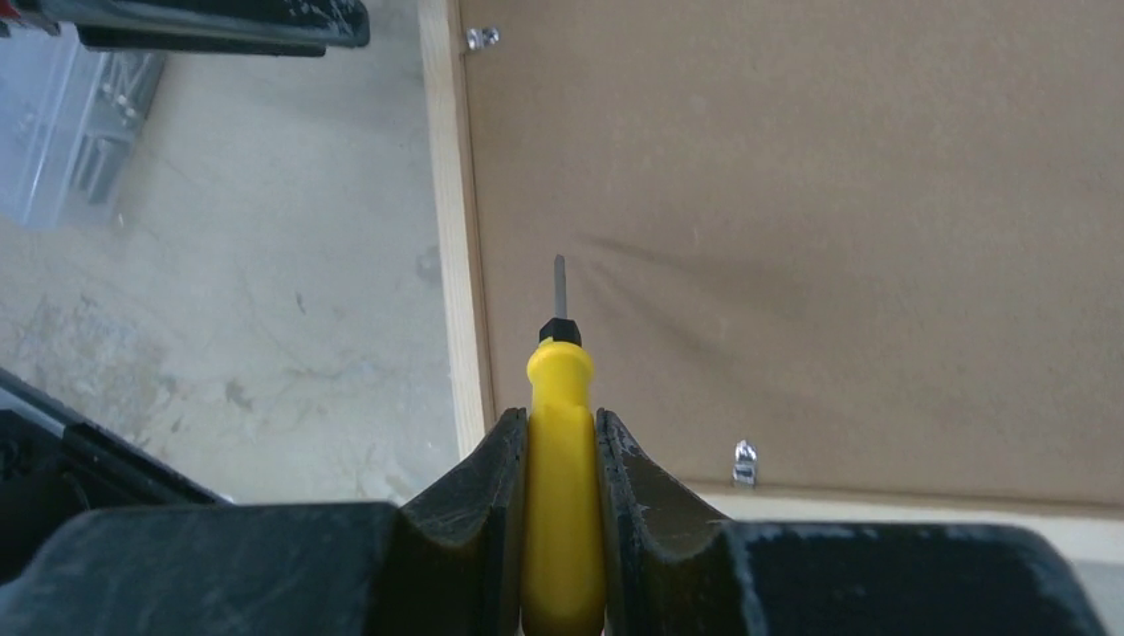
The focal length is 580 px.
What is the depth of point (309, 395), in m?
0.316
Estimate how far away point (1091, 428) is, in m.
0.190
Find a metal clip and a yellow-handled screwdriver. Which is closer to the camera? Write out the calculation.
Metal clip: at (742, 451), depth ~ 23.8 cm
Yellow-handled screwdriver: at (563, 557), depth ~ 10.0 cm
Comparison: 10.0 < 23.8
Answer: yellow-handled screwdriver
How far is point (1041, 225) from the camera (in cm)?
18.6
